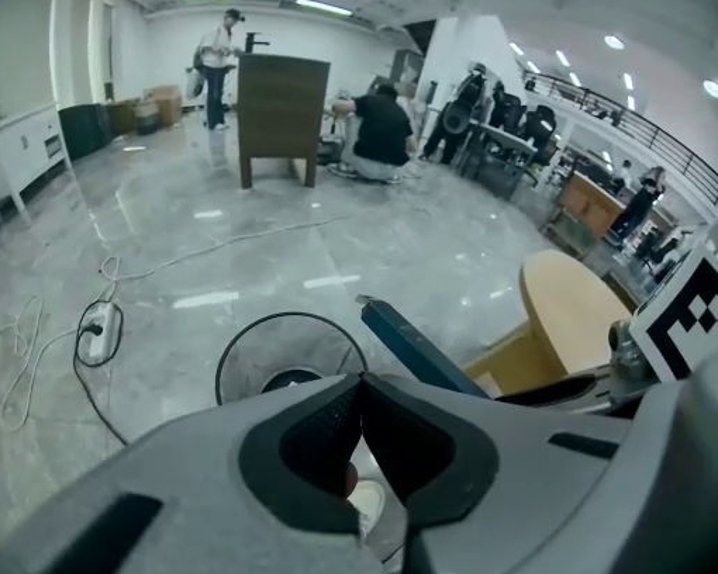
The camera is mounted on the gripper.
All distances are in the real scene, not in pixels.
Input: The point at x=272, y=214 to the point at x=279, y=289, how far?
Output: 0.488m
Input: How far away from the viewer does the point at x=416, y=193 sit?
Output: 1.596m
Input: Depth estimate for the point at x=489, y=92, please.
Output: 3.027m
